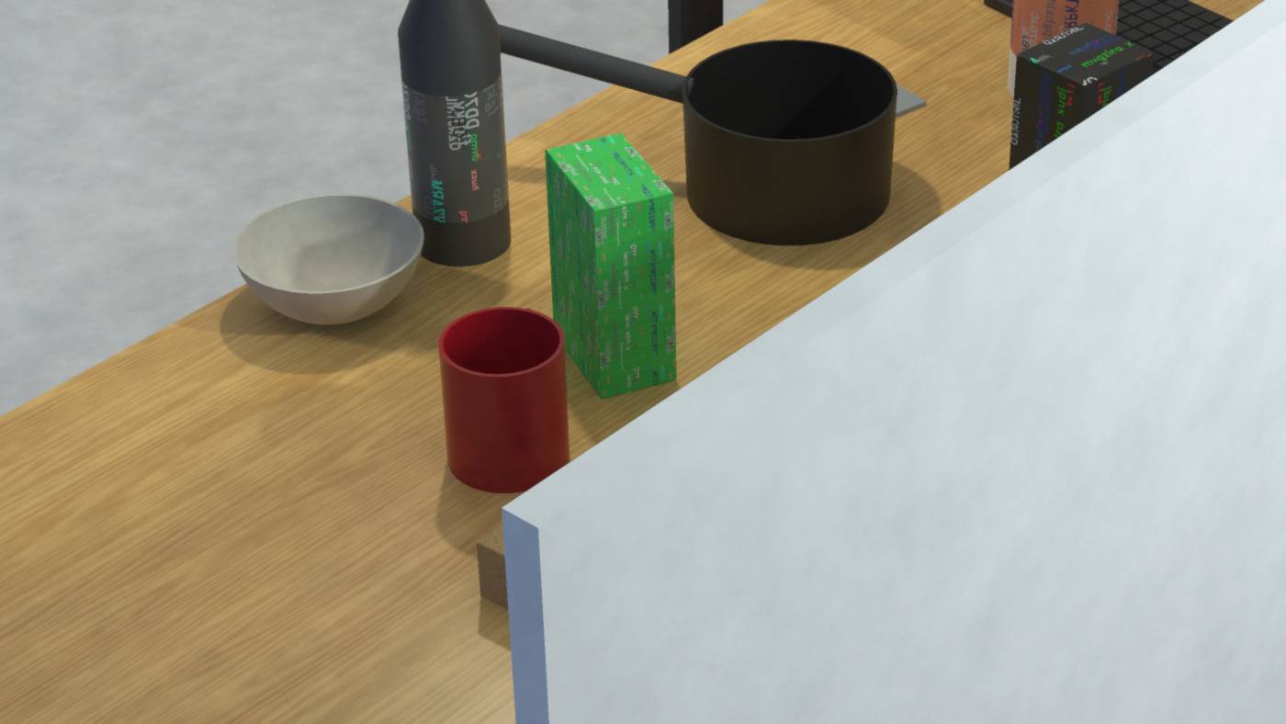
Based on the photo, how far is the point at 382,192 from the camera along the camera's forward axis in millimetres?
3514

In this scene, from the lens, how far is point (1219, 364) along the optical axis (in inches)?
56.72

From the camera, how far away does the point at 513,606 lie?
3.388 feet

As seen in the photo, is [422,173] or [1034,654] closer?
[1034,654]

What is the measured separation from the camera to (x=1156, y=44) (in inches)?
88.16

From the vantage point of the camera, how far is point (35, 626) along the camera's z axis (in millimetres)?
1642

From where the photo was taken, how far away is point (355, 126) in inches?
144.52

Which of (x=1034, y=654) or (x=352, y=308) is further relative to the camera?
(x=352, y=308)

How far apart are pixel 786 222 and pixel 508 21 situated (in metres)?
2.011

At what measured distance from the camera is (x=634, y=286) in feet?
5.893

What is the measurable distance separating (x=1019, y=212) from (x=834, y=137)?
0.767 meters

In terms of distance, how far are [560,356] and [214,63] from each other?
2.245 meters

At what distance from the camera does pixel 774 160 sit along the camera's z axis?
1963 millimetres

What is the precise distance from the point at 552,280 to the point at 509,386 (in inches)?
7.78

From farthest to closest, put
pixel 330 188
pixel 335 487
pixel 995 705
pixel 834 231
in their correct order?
1. pixel 330 188
2. pixel 834 231
3. pixel 335 487
4. pixel 995 705

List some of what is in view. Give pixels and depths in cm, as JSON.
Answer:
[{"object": "mug", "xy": [504, 411], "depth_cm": 171.0}, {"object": "bowl", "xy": [329, 255], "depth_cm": 198.6}]

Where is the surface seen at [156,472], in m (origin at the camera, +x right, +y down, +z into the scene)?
(-0.338, 0.077, 1.777)

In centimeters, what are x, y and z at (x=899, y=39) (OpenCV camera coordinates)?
(23.0, -28.9, 229.4)
